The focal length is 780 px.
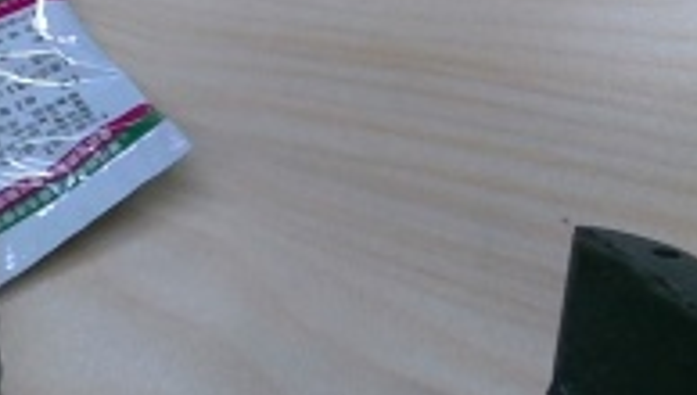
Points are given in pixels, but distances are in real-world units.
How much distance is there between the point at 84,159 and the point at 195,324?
1.61 inches

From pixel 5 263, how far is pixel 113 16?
0.230 feet

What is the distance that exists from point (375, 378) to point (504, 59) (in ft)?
0.257

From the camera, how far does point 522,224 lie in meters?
0.155

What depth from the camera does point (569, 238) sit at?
15.4cm

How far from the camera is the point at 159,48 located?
17.6 centimetres

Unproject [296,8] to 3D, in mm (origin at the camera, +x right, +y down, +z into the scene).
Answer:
(-13, -44, 184)

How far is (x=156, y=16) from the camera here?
182 mm

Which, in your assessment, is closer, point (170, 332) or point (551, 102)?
point (170, 332)

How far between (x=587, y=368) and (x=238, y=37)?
113 millimetres

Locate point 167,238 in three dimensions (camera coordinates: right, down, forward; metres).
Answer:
(-0.036, 0.008, 0.150)

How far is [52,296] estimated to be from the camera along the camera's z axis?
0.142m

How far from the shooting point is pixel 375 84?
0.566ft

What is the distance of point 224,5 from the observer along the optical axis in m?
0.184

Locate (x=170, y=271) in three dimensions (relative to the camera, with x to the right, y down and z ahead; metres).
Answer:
(-0.034, 0.014, 0.146)

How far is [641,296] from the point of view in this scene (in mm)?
88

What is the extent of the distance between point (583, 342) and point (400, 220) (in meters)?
0.061

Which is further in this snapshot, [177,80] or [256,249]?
[177,80]

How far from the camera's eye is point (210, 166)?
15.9 centimetres

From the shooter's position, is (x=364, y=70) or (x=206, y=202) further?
(x=364, y=70)
